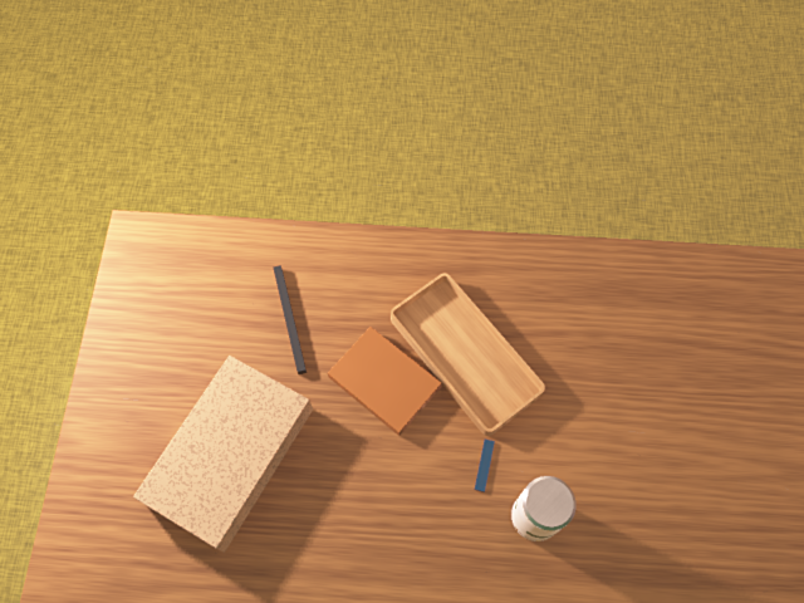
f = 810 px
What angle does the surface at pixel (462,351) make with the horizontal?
around 0 deg
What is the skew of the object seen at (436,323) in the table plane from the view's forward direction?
around 36 deg
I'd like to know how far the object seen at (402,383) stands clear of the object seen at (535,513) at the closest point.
around 0.181 m
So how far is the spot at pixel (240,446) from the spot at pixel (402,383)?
around 0.241 m
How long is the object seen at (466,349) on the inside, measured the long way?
around 0.225 m
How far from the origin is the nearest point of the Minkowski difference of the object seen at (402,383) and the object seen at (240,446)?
around 0.049 m
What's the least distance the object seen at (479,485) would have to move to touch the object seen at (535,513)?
around 0.043 m
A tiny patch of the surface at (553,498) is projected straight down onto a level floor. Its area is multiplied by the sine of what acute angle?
around 90 deg
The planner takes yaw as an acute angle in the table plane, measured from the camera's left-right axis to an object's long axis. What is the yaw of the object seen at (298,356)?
around 75 deg
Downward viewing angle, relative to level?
around 67 deg
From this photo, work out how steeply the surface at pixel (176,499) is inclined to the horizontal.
around 0 deg
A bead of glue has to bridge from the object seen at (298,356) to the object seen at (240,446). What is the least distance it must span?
around 0.033 m
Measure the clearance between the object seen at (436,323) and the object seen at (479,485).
around 0.006 m
